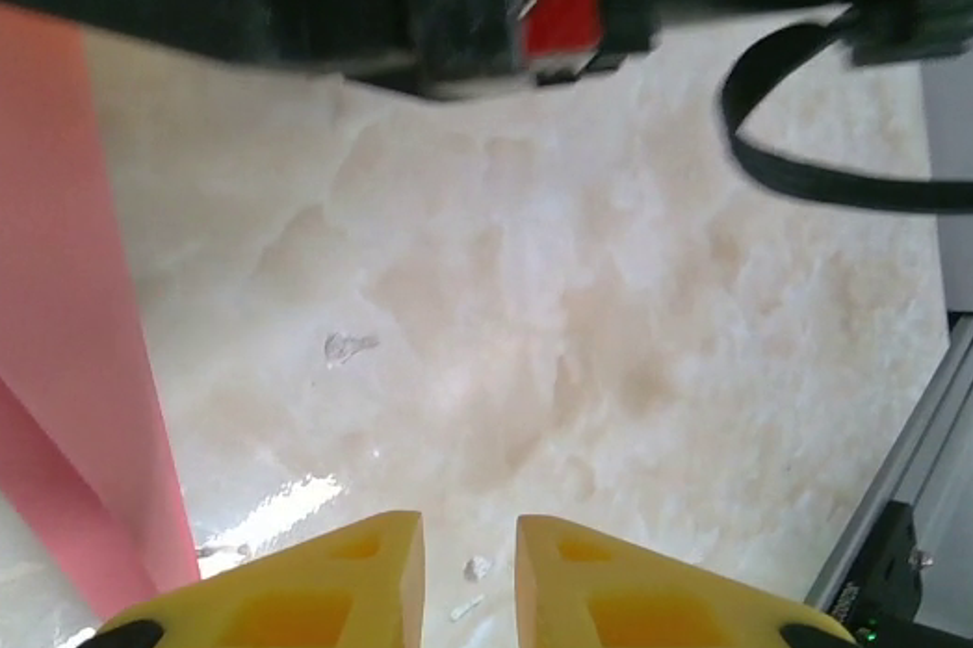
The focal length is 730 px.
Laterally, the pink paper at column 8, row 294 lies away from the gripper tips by 2.9 in left.
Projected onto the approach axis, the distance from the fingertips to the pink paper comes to 1.3 in.
